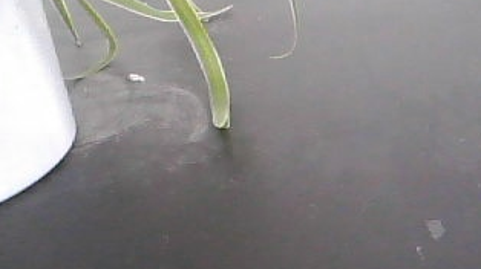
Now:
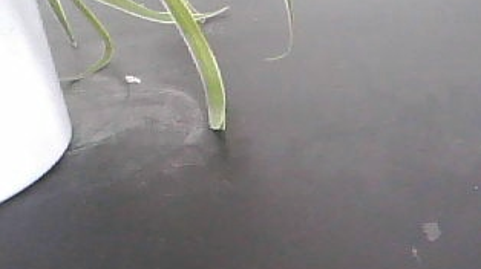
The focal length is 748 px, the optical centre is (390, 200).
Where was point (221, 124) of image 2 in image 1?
[225, 122]
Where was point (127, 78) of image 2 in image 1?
[132, 77]
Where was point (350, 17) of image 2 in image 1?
[353, 16]
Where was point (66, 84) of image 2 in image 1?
[70, 83]
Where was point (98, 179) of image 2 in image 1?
[103, 177]
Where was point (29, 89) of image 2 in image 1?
[34, 87]
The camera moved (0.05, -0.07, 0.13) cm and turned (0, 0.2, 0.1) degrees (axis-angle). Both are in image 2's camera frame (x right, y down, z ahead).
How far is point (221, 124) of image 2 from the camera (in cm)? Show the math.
Match in image 1: (225, 122)
Lens distortion: small
With the camera's turn undone = (225, 122) rotated by (0, -0.2, -0.1) degrees = (222, 122)
Parallax in y = 122 − 124 = -2 px, too small to triangulate
Depth by eye ≈ 45.8 cm
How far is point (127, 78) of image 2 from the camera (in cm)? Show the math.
Match in image 1: (132, 77)
Lens distortion: small
With the camera's turn undone = (132, 77) rotated by (0, -0.2, -0.1) degrees = (129, 77)
Parallax in x = 129 − 127 = 2 px, too small to triangulate
Depth by eye ≈ 54.0 cm
